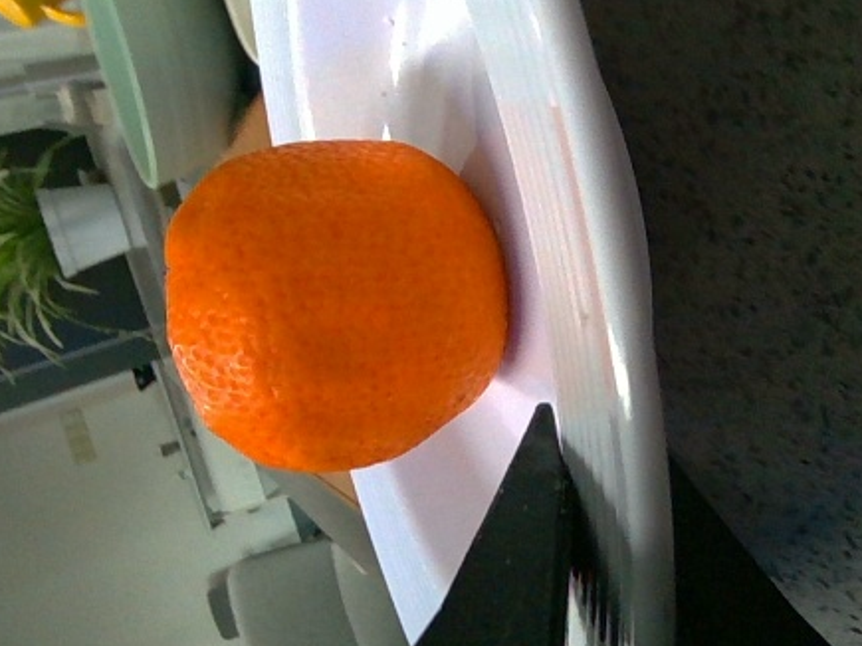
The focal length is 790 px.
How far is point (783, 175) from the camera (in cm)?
12.1
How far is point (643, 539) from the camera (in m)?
0.07
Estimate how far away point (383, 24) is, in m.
0.18
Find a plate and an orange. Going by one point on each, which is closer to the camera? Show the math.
Plate: pixel (415, 8), depth ≈ 16.9 cm
Orange: pixel (335, 276), depth ≈ 14.3 cm
Depths: 14.3 < 16.9
Answer: orange
